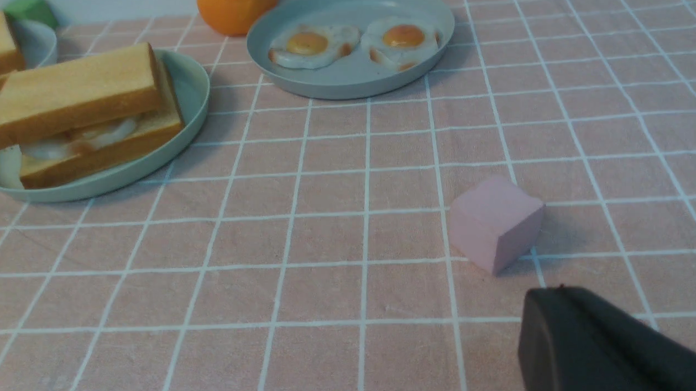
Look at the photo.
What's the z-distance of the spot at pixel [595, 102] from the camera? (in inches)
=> 14.9
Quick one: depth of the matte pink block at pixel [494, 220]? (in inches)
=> 10.1
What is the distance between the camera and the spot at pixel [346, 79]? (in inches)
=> 17.1
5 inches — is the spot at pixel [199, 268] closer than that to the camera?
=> Nope.
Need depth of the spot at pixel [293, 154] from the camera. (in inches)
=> 14.7
